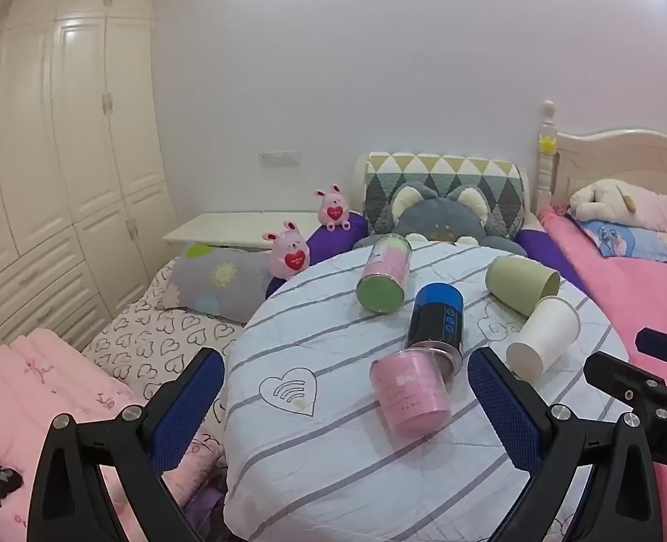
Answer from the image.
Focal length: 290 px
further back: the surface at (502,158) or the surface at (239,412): the surface at (502,158)
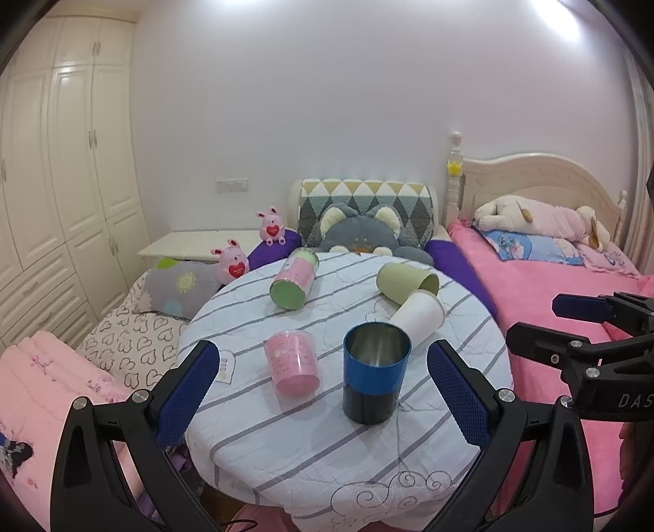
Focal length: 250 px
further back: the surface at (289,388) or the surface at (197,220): the surface at (197,220)
